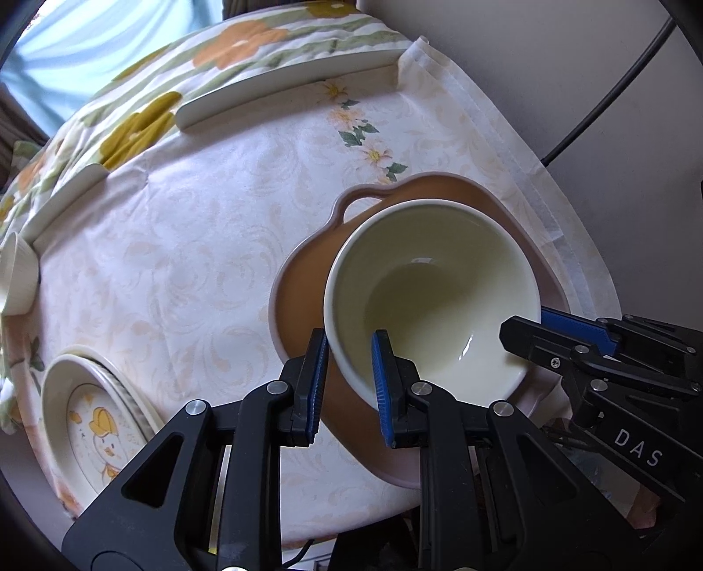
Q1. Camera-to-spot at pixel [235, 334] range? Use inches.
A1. 6.8 in

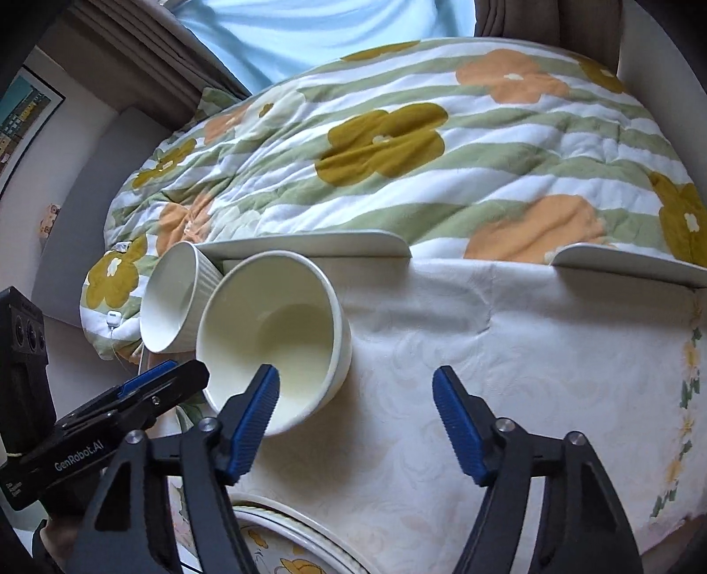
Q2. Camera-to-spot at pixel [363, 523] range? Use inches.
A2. 5.6 in

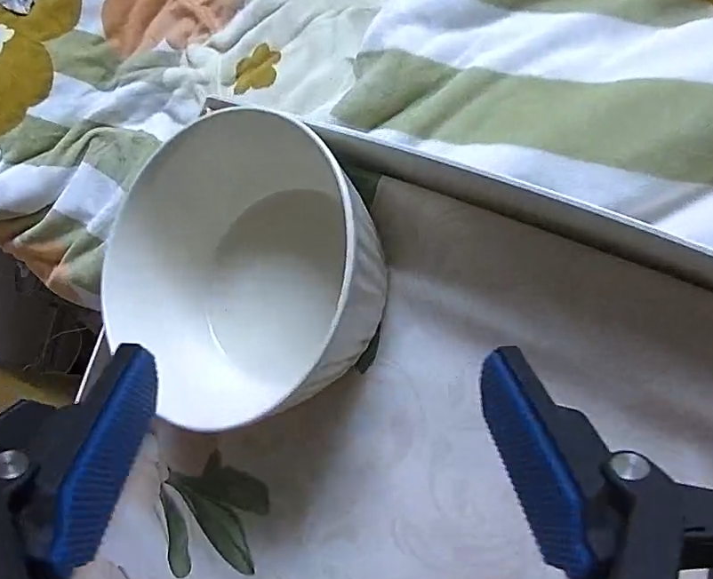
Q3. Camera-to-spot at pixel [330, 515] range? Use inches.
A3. 7.8 in

